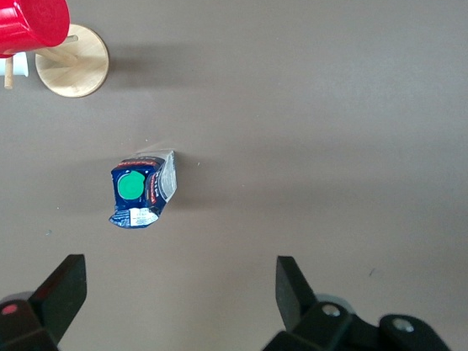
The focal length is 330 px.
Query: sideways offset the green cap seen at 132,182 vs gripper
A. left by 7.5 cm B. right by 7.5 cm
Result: A
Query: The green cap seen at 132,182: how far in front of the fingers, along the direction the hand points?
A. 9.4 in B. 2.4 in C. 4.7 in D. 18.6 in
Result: A
